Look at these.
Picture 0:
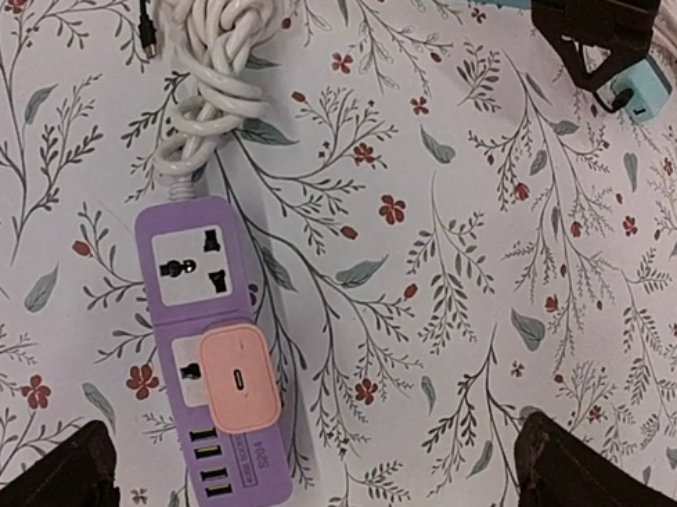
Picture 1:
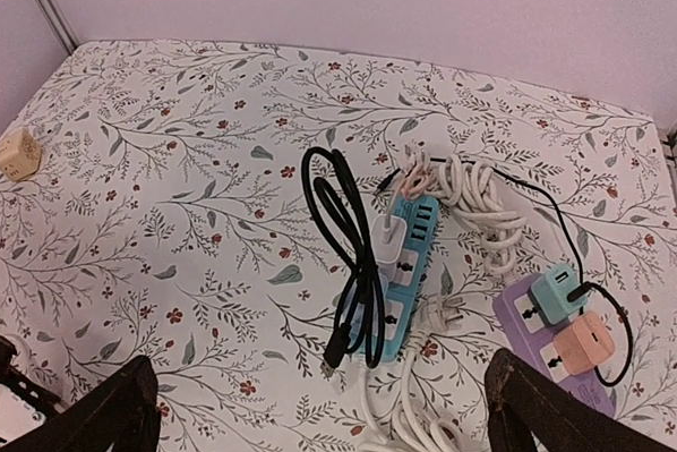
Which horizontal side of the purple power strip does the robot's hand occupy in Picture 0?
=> Right.
